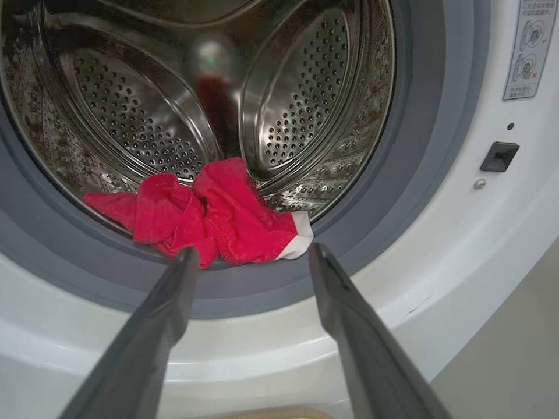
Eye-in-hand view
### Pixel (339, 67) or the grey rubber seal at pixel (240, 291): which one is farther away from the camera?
pixel (339, 67)

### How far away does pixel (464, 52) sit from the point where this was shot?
156 mm

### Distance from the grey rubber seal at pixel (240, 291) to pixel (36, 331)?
167 mm

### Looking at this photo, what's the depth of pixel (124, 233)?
257 mm

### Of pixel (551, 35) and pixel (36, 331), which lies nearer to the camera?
pixel (551, 35)

